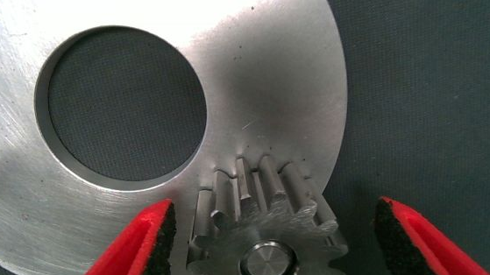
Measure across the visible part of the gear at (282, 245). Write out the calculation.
True size ≈ 3.8 cm
Edges: (193, 231), (342, 255)
Size in the image = sqrt((342 - 193)^2 + (255 - 231)^2) = 151 px
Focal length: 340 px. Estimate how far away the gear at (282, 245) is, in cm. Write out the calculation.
Distance = focal length * true size / size in the image = 340 * 3.8 / 151 = 8.6 cm
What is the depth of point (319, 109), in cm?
10.4
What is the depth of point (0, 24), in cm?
9.2
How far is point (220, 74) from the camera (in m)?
0.100
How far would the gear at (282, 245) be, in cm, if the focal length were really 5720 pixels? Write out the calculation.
Distance = focal length * true size / size in the image = 5720 * 3.8 / 151 = 143.9 cm
